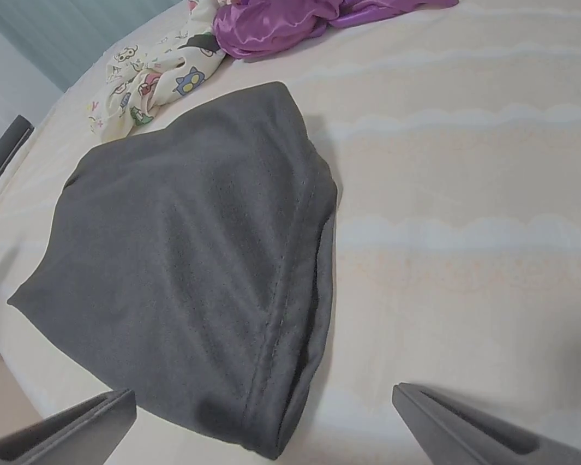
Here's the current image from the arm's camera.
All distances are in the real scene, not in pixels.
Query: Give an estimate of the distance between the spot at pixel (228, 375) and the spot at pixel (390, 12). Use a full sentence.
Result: The straight-line distance between the spot at pixel (228, 375) and the spot at pixel (390, 12) is 33 cm.
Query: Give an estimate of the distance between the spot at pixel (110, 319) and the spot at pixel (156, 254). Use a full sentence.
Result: The straight-line distance between the spot at pixel (110, 319) and the spot at pixel (156, 254) is 5 cm.
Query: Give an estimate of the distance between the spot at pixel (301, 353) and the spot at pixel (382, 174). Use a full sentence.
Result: The straight-line distance between the spot at pixel (301, 353) and the spot at pixel (382, 174) is 10 cm.
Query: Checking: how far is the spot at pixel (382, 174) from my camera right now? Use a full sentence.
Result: From where the picture was taken, the spot at pixel (382, 174) is about 15 cm away.
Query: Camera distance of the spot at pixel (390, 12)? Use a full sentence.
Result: Looking through the camera, the spot at pixel (390, 12) is about 23 cm away.
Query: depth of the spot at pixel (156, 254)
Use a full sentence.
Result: The spot at pixel (156, 254) sits 14 cm from the camera.
